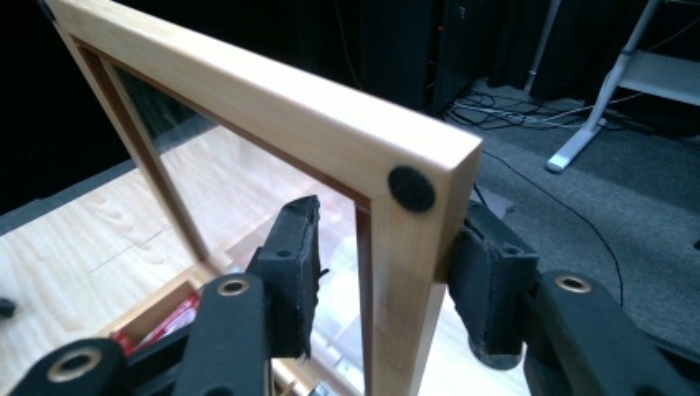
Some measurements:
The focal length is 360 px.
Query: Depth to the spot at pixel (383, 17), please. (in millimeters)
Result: 1373
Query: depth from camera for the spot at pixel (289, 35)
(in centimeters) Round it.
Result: 144
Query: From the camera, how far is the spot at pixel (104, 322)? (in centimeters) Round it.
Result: 37
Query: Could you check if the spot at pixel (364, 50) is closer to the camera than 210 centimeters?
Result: Yes
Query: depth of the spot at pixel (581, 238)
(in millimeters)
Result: 1224
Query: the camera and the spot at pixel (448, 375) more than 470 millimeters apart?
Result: No
